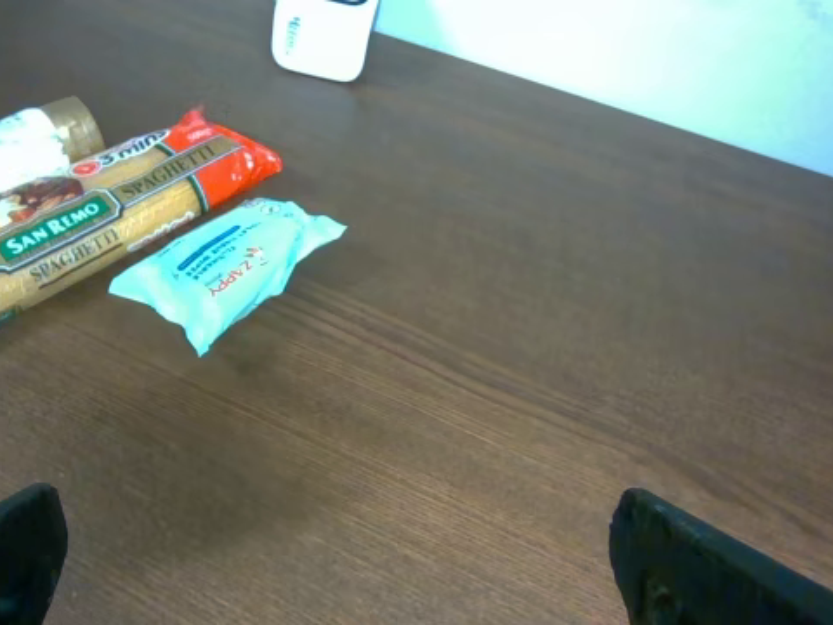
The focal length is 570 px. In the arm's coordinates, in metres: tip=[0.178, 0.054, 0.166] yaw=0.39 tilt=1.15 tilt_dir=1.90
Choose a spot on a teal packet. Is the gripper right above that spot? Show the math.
Teal packet: at (221, 269)
Spot straight below the gripper: below the picture
Gap right in the picture: about -0.050 m
Gap up in the picture: about 0.195 m
Picture right, in the arm's axes = (cos(yaw), sin(yaw)) = (cos(0.39), sin(0.39)) = (0.925, 0.380)
Picture up, in the arm's axes = (-sin(yaw), cos(yaw)) = (-0.380, 0.925)
Move = gap right * picture right + gap up * picture up = -0.050 * (0.925, 0.380) + 0.195 * (-0.380, 0.925) = (-0.120, 0.161) m
New position = tip + move = (0.178, 0.054) + (-0.120, 0.161) = (0.058, 0.215) m
Length of the move = sqrt((-0.120)^2 + 0.161^2) = 0.201 m
Lined up (within 0.02 m)? 0.201 >= 0.02, so no
